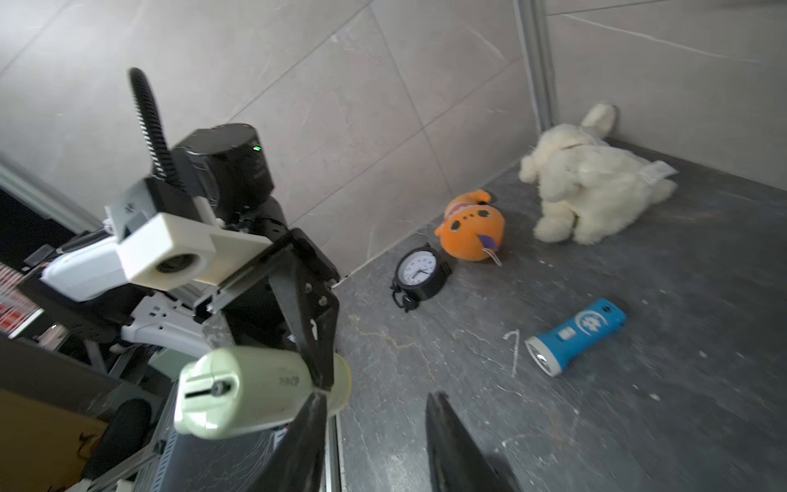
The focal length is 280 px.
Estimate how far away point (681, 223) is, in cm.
39.4
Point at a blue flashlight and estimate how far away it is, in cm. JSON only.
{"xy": [553, 347], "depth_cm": 34.5}
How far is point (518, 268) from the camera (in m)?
0.489
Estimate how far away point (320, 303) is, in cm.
20.5
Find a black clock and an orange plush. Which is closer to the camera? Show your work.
Black clock: at (422, 272), depth ≈ 56.5 cm
Orange plush: at (468, 233), depth ≈ 48.9 cm
Depths: 48.9 < 56.5
Answer: orange plush
